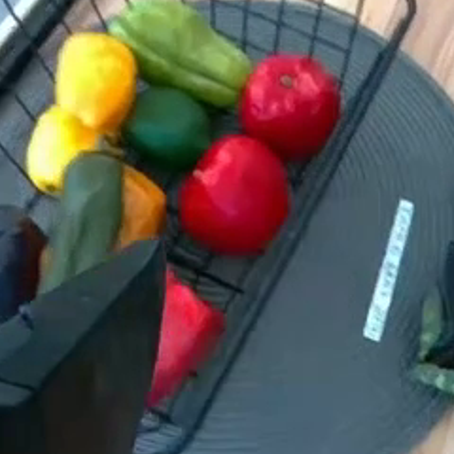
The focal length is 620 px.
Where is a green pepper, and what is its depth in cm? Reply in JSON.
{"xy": [182, 42], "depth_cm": 40.2}
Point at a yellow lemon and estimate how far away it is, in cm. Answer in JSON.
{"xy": [93, 80], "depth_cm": 36.3}
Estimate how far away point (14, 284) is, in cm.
34.1
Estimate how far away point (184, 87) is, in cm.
41.1
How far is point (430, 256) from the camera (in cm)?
39.2
